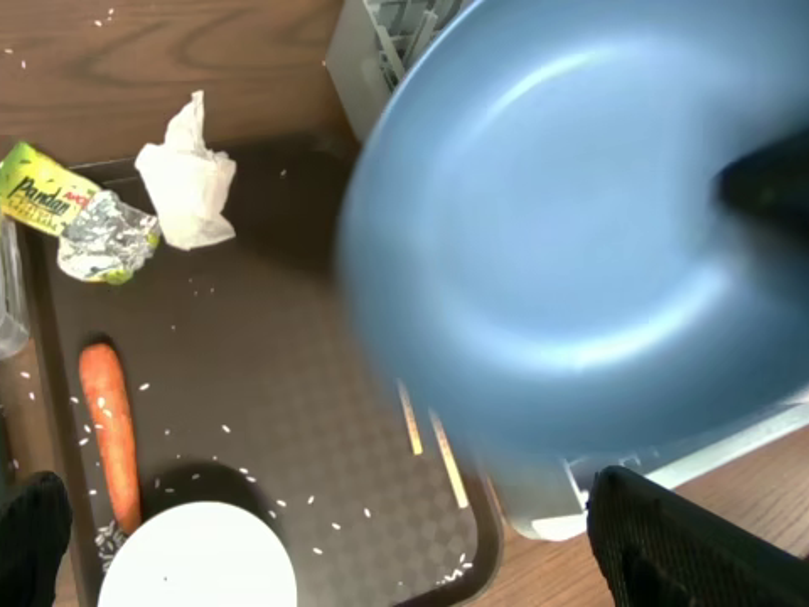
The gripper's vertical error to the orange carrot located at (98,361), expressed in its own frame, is 13.4 centimetres down.
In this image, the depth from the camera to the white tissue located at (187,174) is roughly 44.2 centimetres.
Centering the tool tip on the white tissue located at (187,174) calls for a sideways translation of 11.5 centimetres to the left.
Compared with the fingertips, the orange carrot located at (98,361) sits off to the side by 16.3 centimetres to the left.
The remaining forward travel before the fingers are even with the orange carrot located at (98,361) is 25.7 centimetres.
